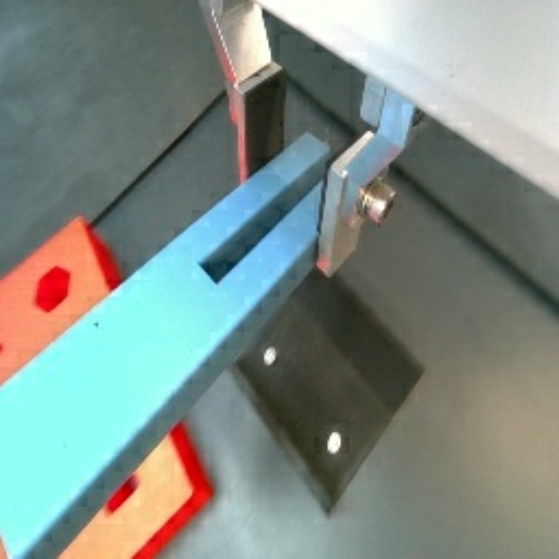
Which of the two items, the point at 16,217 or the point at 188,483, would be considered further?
the point at 16,217

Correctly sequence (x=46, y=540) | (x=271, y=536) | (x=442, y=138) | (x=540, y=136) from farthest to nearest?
(x=442, y=138), (x=271, y=536), (x=46, y=540), (x=540, y=136)

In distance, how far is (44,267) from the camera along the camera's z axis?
0.32 metres

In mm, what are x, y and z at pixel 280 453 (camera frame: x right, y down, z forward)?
(6, 107, 284)

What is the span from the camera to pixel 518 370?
10.95 inches

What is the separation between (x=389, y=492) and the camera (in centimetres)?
26.4

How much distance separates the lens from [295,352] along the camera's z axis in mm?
302

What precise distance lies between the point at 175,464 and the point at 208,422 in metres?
0.06

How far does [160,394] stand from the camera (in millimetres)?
103

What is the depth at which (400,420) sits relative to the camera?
10.98 inches

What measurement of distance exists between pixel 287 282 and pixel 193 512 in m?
0.20

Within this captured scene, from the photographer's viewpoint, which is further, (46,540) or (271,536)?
(271,536)

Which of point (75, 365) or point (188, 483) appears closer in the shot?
point (75, 365)

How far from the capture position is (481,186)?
0.998 feet

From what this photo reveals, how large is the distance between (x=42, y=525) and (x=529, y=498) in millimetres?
306

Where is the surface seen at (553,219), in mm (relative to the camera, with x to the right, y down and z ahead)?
(230, -38, 277)

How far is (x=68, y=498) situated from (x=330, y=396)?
0.23 metres

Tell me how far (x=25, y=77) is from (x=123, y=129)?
0.09 m

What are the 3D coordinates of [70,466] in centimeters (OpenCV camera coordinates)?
(-5.5, 3.7, 9.1)

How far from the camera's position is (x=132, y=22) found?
0.37 m

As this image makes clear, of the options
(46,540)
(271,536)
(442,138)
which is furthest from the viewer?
(442,138)

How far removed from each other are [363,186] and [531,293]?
27.0 centimetres

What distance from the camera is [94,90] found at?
14.27 inches
